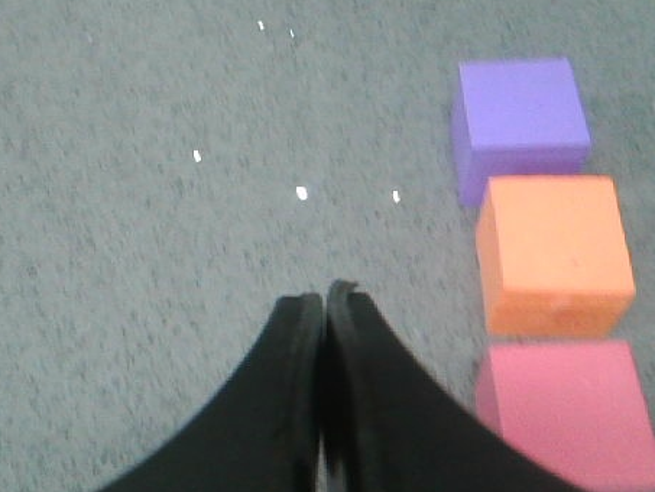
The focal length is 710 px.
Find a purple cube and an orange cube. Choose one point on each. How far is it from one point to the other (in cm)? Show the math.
Purple cube: at (516, 115), depth ≈ 37.7 cm
Orange cube: at (553, 251), depth ≈ 32.9 cm
Difference in the image plane ≈ 6.7 cm
Depth difference = 37.7 - 32.9 = 4.8 cm
Straight-line distance = √(difference in the image plane² + depth difference²) = √(6.7² + 4.8²) = 8.2 cm
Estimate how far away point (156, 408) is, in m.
0.363
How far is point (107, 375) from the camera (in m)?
0.374
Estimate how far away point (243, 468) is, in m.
0.067
